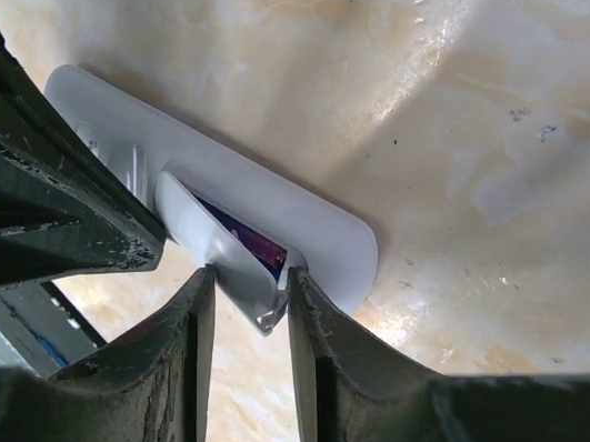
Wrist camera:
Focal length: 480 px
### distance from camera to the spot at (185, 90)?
About 162 mm from the camera.

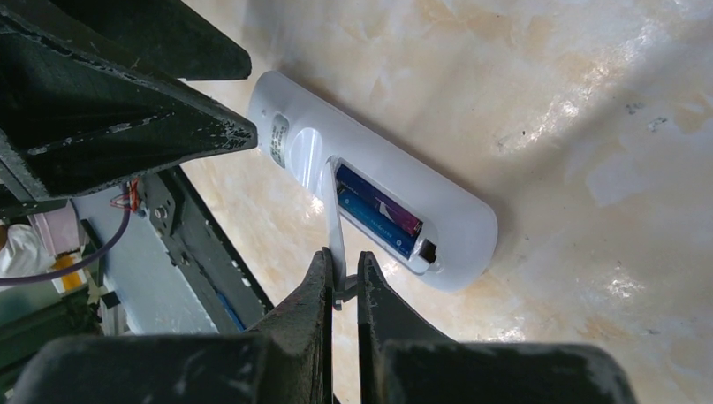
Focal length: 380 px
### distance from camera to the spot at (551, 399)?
About 31 mm from the camera.

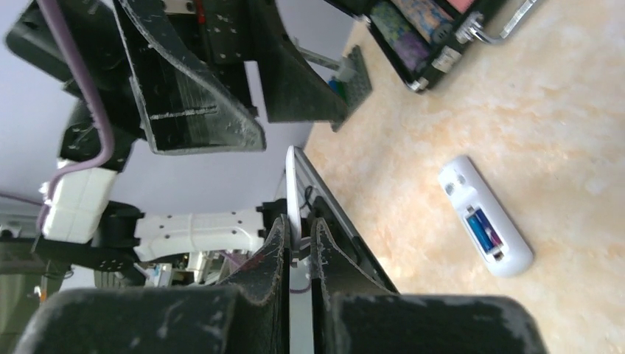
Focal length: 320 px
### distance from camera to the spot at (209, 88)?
About 172 mm from the camera.

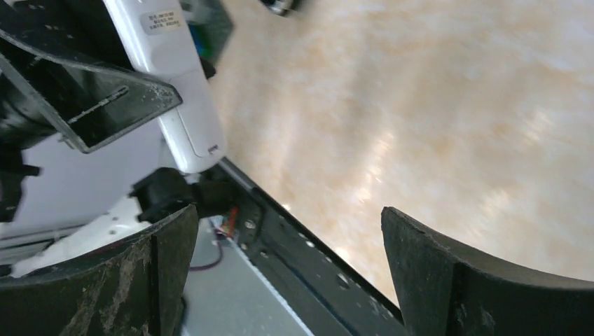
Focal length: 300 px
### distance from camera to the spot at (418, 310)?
About 105 mm from the camera.

